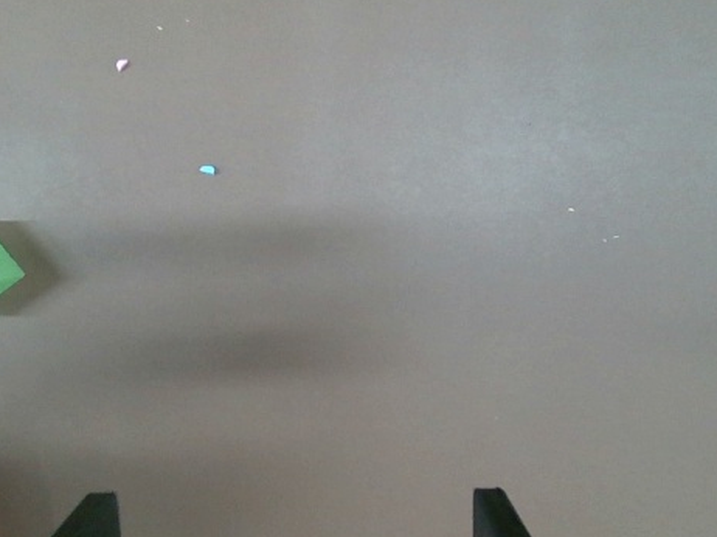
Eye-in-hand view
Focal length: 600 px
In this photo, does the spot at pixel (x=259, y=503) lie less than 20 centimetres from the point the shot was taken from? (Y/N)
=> N
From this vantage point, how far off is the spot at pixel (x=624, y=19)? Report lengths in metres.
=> Roughly 0.456 metres.
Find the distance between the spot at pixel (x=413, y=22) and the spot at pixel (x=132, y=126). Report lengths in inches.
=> That's roughly 9.3 inches.
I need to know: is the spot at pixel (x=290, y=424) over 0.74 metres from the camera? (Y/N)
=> N
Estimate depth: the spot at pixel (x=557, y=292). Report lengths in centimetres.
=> Maybe 48.2 centimetres.
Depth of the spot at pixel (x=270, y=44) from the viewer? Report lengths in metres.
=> 0.469 metres from the camera.
